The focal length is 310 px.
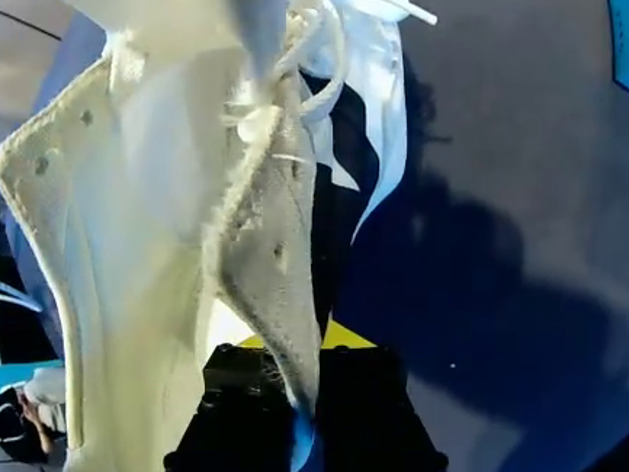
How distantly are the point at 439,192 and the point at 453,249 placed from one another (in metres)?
0.037

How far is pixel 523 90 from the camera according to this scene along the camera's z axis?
0.158 meters

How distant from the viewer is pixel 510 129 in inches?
6.46

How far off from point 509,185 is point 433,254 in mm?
68

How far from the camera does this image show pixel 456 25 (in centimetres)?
17.2

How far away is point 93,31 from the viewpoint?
14.53 inches

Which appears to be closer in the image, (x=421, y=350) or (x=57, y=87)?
(x=421, y=350)

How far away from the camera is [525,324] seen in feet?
0.529

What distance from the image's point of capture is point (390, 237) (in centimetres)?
19.5

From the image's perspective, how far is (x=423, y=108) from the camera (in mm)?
185

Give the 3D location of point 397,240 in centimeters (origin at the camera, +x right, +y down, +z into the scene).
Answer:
(5.3, 0.3, 19.3)

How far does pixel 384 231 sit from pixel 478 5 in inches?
7.77

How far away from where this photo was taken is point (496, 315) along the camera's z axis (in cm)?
16.9

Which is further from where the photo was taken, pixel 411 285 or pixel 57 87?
pixel 57 87

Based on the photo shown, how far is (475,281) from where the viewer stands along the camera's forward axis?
17.5 cm

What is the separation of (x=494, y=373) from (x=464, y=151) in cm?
15.2

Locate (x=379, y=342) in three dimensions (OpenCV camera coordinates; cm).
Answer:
(4.4, 7.2, 19.6)

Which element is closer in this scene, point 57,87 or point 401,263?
point 401,263

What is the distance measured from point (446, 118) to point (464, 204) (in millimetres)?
58

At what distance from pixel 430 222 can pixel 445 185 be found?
0.085 feet

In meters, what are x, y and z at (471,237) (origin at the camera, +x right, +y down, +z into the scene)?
(0.099, 0.003, 0.176)
